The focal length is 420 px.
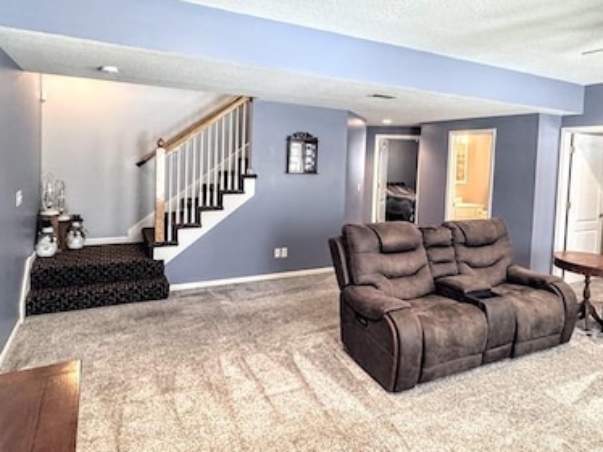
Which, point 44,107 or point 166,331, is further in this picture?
point 44,107

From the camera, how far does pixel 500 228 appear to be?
3921 millimetres

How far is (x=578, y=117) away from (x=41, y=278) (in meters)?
6.26

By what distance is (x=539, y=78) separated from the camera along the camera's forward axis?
14.1 feet

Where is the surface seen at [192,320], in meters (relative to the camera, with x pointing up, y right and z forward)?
(-0.84, -0.98, 4.08)

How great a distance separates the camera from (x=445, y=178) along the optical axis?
6.38 m

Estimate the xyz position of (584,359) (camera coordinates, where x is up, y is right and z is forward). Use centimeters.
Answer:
(-103, 225, 325)

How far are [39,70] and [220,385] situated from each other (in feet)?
9.64

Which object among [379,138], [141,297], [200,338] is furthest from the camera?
[379,138]

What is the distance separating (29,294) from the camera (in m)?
4.27

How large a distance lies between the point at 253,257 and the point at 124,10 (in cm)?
336

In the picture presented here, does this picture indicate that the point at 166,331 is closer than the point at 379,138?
Yes

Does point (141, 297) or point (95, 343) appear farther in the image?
point (141, 297)

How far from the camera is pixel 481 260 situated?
3.76m

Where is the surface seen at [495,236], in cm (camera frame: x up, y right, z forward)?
(-8, 187, 386)

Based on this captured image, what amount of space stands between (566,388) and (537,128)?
3.30 metres

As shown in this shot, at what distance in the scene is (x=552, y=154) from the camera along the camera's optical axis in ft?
16.6

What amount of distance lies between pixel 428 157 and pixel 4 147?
5.62 m

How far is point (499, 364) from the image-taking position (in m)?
3.19

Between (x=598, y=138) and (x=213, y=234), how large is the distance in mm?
5134

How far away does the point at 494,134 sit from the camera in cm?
553

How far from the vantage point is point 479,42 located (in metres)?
3.21

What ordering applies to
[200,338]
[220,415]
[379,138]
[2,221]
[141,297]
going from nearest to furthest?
[220,415] → [2,221] → [200,338] → [141,297] → [379,138]
